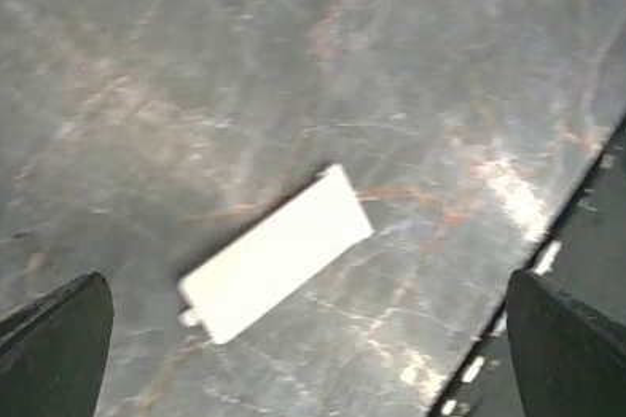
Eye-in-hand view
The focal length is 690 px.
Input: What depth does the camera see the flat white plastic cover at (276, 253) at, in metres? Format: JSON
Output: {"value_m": 0.206}
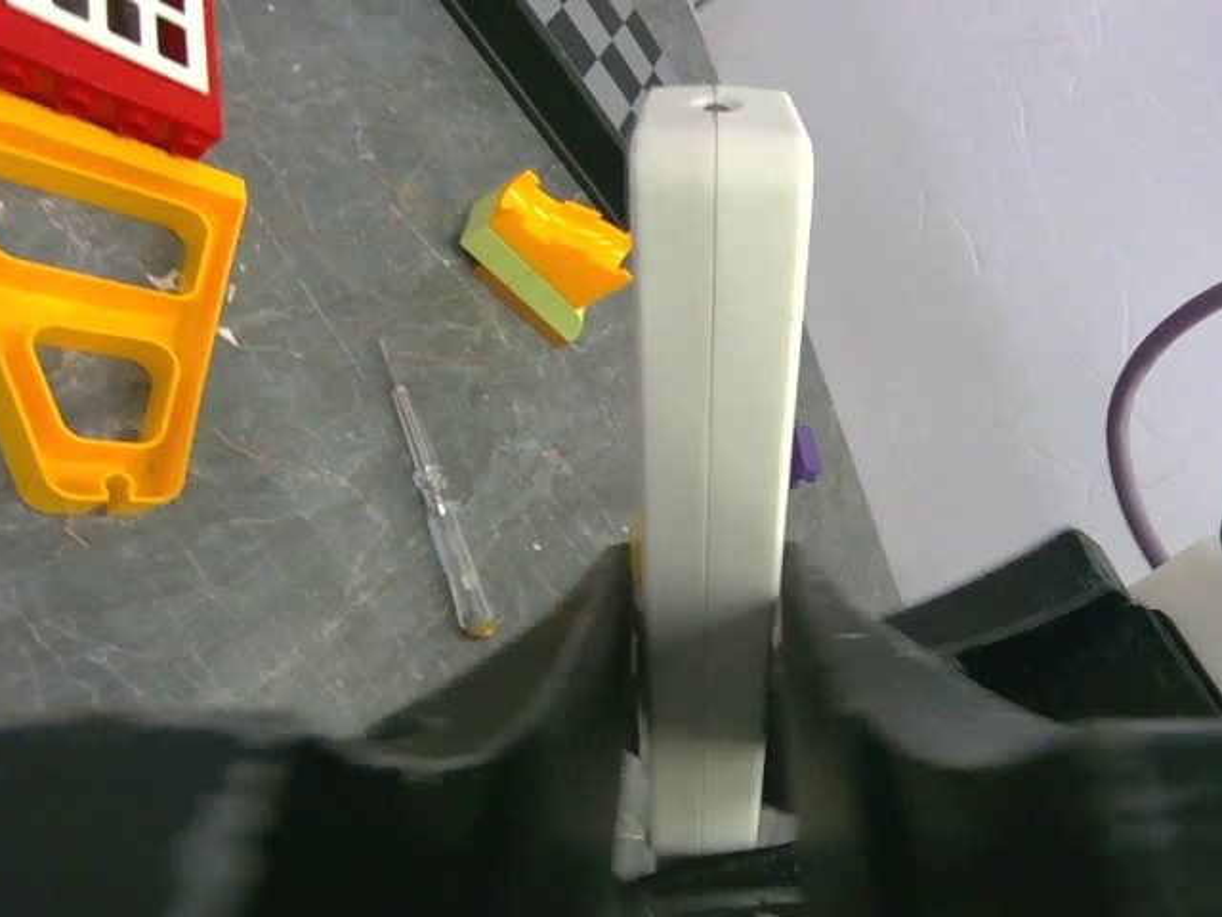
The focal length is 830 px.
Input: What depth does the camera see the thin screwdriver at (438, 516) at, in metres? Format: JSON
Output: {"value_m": 0.344}
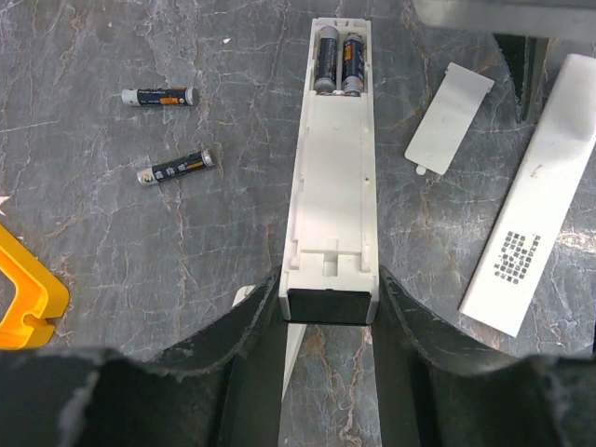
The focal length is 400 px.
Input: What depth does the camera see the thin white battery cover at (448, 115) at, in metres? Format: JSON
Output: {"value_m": 0.217}
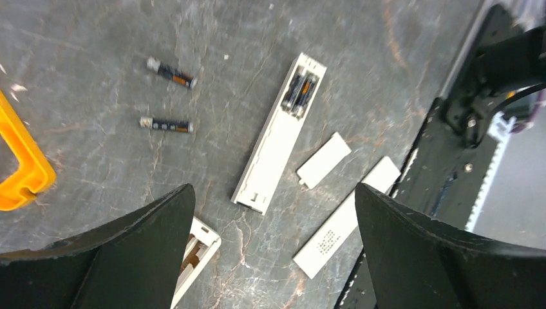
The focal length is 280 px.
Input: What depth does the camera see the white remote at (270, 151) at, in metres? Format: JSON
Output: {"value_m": 0.242}
